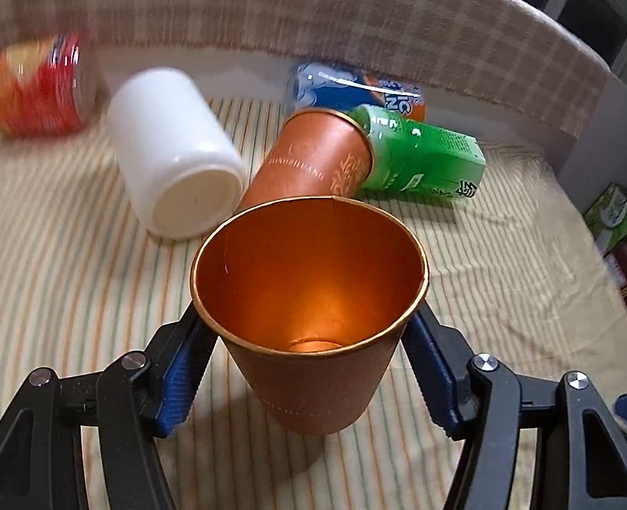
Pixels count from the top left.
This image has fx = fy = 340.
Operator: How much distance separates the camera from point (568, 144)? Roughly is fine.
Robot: Roughly 17 inches.
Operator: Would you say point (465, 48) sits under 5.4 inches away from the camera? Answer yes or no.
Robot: No.
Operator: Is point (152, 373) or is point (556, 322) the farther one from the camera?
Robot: Point (556, 322).
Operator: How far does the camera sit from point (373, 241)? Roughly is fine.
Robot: Roughly 5 inches.
